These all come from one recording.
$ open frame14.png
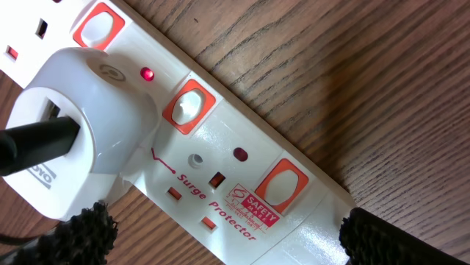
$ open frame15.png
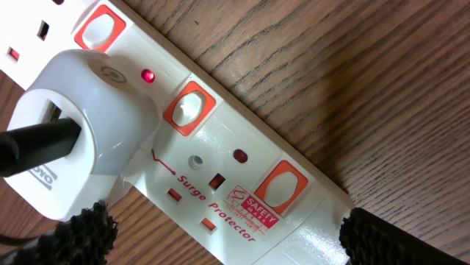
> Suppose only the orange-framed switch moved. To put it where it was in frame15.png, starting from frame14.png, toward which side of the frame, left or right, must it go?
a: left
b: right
a
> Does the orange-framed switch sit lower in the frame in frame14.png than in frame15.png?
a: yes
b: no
a
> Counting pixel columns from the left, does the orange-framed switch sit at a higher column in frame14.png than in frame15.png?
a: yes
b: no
a
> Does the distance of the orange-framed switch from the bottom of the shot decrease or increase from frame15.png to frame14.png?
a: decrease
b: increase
a
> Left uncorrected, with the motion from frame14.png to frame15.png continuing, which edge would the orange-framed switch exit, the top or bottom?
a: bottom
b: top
b
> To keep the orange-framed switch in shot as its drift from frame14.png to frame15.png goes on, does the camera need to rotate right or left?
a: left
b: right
a
